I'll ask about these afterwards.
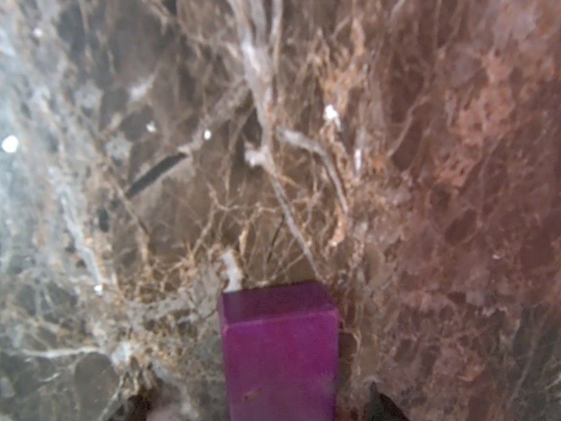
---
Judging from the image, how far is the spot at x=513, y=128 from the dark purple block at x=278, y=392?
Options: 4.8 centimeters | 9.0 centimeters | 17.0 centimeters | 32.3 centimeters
9.0 centimeters
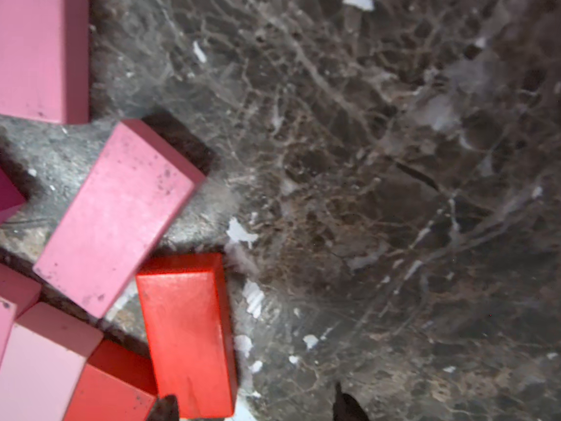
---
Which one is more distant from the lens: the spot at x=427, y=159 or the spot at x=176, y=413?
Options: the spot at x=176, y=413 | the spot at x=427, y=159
the spot at x=427, y=159
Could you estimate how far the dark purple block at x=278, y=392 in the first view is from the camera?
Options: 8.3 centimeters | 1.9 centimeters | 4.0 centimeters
8.3 centimeters
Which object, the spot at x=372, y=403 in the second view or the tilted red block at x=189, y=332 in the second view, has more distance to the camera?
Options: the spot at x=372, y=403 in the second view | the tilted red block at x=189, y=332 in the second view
the spot at x=372, y=403 in the second view
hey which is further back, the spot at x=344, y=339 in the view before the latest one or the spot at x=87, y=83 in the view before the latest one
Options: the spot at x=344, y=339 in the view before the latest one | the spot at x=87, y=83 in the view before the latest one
the spot at x=344, y=339 in the view before the latest one
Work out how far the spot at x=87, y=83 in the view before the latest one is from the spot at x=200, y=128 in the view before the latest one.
2.5 centimeters
